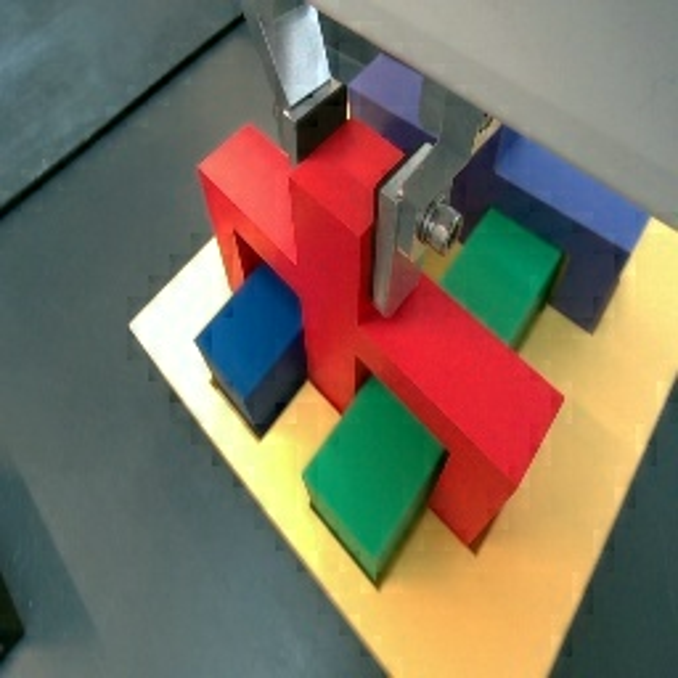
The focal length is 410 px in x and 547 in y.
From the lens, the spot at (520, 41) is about 0.062m away.
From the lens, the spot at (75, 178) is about 0.380m away.
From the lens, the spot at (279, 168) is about 0.191m away.
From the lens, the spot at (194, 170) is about 0.367m away.
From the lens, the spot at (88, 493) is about 0.252m away.
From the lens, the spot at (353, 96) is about 0.237m away.
